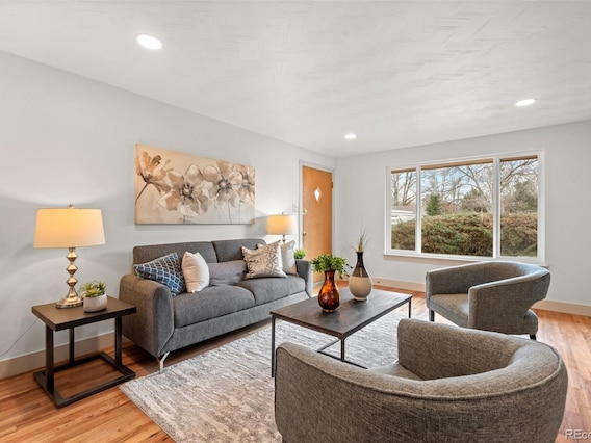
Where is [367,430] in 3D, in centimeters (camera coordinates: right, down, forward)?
(18, 52, 73)

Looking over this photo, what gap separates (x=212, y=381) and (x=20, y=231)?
180 cm

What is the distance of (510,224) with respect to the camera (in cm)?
399

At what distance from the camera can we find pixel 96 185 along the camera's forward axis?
260 centimetres

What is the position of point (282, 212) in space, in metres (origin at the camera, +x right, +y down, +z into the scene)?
(-0.19, -0.14, 4.46)

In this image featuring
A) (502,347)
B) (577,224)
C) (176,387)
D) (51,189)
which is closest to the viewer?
(502,347)

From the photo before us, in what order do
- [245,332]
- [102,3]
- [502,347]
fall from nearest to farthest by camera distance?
[502,347]
[102,3]
[245,332]

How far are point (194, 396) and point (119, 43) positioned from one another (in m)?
2.40

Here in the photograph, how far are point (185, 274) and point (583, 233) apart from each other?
14.7ft

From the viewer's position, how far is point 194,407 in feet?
5.93

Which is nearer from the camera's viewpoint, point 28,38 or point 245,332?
point 28,38

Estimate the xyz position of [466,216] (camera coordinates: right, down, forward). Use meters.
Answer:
(2.51, -0.07, 4.32)

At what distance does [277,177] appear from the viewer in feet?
14.3

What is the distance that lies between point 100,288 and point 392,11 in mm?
2609

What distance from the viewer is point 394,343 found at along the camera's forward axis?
2722 millimetres

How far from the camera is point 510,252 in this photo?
4.01 m

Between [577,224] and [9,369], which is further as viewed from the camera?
[577,224]

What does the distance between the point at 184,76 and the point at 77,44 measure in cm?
71

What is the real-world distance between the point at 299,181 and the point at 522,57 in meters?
3.13

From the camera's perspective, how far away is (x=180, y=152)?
3.18 meters

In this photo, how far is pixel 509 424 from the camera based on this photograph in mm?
665

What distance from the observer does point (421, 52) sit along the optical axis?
6.83ft

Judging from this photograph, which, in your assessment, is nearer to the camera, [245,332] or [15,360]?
[15,360]
